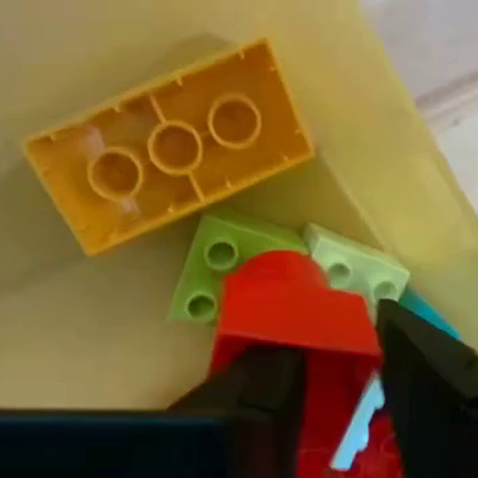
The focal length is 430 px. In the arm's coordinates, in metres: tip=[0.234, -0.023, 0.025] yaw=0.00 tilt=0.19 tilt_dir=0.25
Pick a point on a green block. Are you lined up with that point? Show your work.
Green block: at (365, 272)
Spot straight below the gripper: (322, 284)
Gap right in the image ~ 0.013 m
Gap up in the image ~ 0.003 m
Image right, in the arm's axes = (cos(yaw), sin(yaw)) = (cos(0.00), sin(0.00)) = (1.000, 0.000)
Image up, in the arm's axes = (-sin(yaw), cos(yaw)) = (0.000, 1.000)
Move = gap right * image right + gap up * image up = 0.013 * (1.000, 0.000) + 0.003 * (0.000, 1.000) = (0.013, 0.003) m
New position = tip + move = (0.234, -0.023) + (0.013, 0.003) = (0.247, -0.020) m
Length of the move = sqrt(0.013**2 + 0.003**2) = 0.013 m
Lined up (within 0.02 m)? 0.013 < 0.02, so yes
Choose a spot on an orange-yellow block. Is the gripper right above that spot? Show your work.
Orange-yellow block: at (199, 133)
Spot straight below the gripper: (322, 284)
Gap right in the image ~ -0.033 m
Gap up in the image ~ 0.045 m
Image right, in the arm's axes = (cos(yaw), sin(yaw)) = (cos(0.00), sin(0.00)) = (1.000, 0.000)
Image up, in the arm's axes = (-sin(yaw), cos(yaw)) = (0.000, 1.000)
Move = gap right * image right + gap up * image up = -0.033 * (1.000, 0.000) + 0.045 * (0.000, 1.000) = (-0.033, 0.045) m
New position = tip + move = (0.234, -0.023) + (-0.033, 0.045) = (0.201, 0.022) m
Length of the move = sqrt((-0.033)**2 + 0.045**2) = 0.056 m
Lined up (within 0.02 m)? 0.056 >= 0.02, so no
